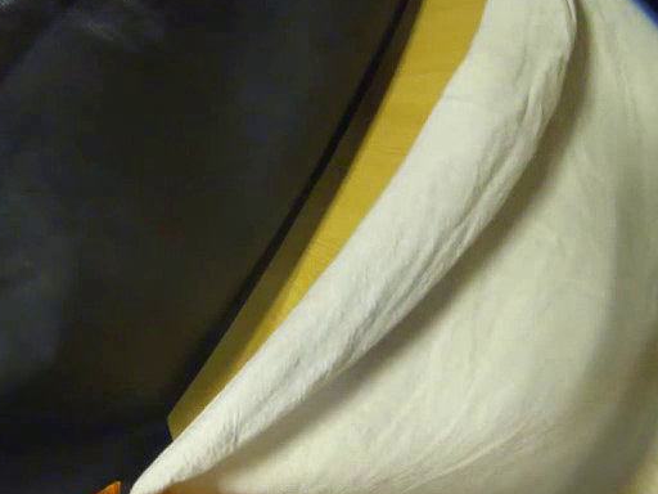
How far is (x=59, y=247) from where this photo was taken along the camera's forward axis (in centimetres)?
26.5

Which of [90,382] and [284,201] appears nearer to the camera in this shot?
[90,382]

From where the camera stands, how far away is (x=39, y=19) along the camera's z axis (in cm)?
21.4

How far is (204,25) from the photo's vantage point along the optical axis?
311 mm

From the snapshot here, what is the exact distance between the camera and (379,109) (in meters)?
0.446

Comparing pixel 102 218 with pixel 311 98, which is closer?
pixel 102 218

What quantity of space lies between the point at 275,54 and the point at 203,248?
0.229 m

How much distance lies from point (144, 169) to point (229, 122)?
93mm

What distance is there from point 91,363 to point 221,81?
0.317 m

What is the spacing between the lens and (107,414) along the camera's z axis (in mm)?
338

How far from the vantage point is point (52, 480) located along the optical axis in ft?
0.943

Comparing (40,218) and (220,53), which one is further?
(220,53)

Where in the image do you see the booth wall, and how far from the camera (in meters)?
(43, 252), 0.256 meters

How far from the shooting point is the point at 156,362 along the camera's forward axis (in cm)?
36.2

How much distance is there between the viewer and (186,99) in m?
0.314

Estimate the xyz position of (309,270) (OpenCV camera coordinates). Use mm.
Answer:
(-20, 26, 410)

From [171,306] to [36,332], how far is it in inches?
5.08

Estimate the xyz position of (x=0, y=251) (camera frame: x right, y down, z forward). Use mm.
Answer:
(-236, -3, 230)

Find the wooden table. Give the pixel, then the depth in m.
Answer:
(413, 108), 0.412 m
